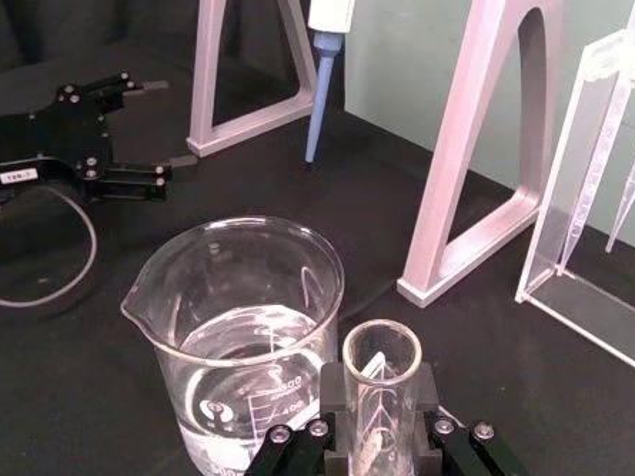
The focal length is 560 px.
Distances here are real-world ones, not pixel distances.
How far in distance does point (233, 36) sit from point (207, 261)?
2.216ft

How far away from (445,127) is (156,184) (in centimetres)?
19.3

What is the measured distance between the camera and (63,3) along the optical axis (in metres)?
0.736

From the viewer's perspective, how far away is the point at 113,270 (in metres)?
0.438

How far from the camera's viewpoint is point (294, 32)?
1.867 feet

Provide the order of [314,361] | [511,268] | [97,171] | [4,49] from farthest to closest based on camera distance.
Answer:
[4,49] → [511,268] → [97,171] → [314,361]

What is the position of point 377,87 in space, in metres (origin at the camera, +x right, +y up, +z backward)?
(0.107, 0.269, -0.985)

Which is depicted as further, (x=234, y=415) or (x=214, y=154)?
(x=214, y=154)

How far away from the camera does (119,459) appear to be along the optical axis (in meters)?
0.321

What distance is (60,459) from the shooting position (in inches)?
12.68

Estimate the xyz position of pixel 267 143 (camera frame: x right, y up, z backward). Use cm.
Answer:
(-5.2, 9.9, -58.4)

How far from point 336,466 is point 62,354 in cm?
29.6

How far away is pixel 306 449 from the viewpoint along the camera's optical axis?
0.439 ft

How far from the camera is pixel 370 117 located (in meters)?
1.034

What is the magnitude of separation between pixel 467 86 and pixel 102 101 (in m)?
0.258

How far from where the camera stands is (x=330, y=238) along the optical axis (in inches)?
18.34

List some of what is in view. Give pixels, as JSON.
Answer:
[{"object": "test tube", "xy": [380, 389]}]

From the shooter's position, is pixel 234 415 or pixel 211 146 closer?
pixel 234 415
